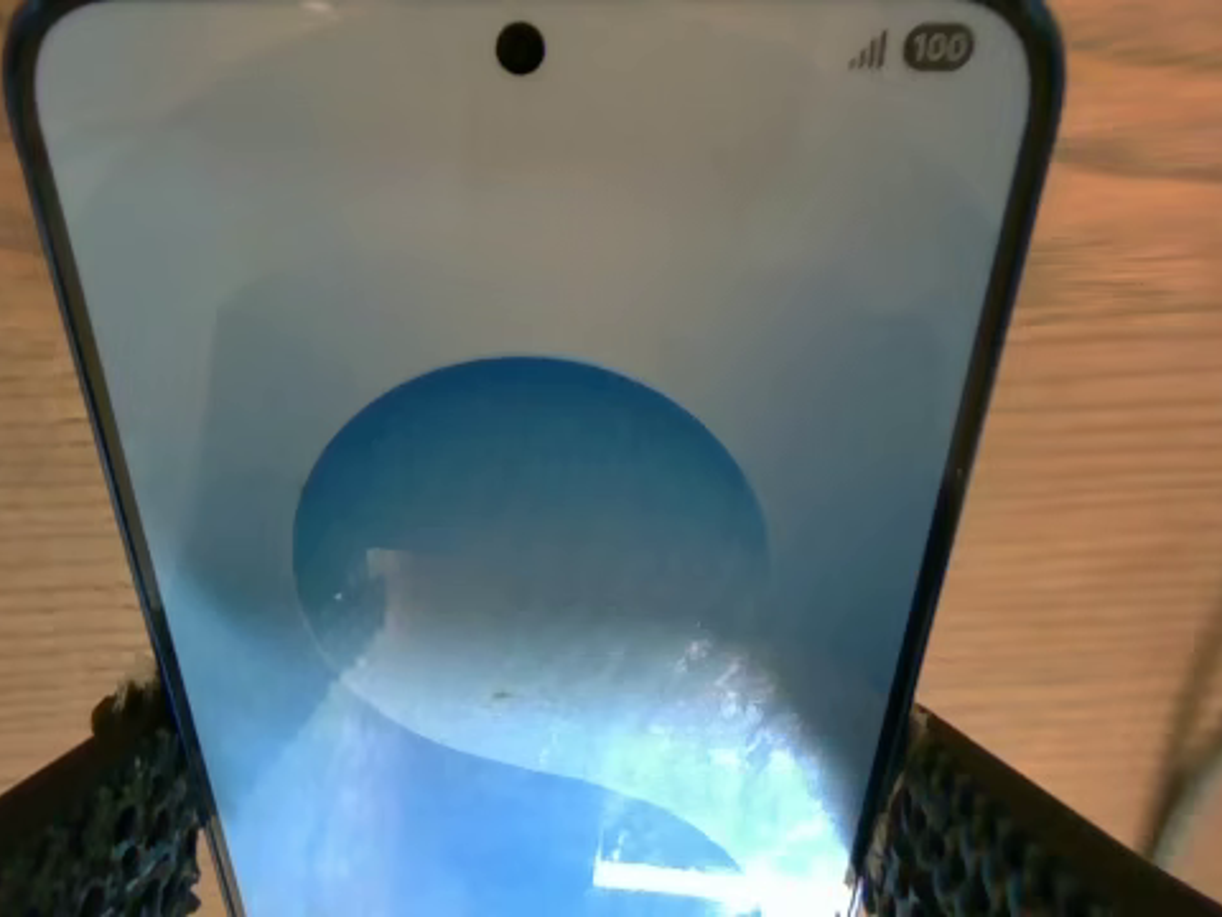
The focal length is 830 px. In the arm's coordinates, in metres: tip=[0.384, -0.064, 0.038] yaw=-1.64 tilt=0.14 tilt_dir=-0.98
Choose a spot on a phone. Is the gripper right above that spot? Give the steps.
Phone: at (533, 268)
Where the gripper would land: (540, 751)
Gap right in the image ≈ -0.002 m
Gap up in the image ≈ 0.056 m
Image right, in the arm's axes = (cos(yaw), sin(yaw)) = (cos(-1.64), sin(-1.64)) = (-0.069, -0.998)
Image up, in the arm's axes = (-sin(yaw), cos(yaw)) = (0.998, -0.069)
Move = gap right × image right + gap up × image up = -0.002 × (-0.069, -0.998) + 0.056 × (0.998, -0.069) = (0.056, -0.002) m
Goal = tip + move = (0.384, -0.064) + (0.056, -0.002) = (0.440, -0.066) m
Length of the move = √(0.056² + (-0.002)²) = 0.056 m
Lined up (within 0.02 m)? 0.056 ≥ 0.02, so no
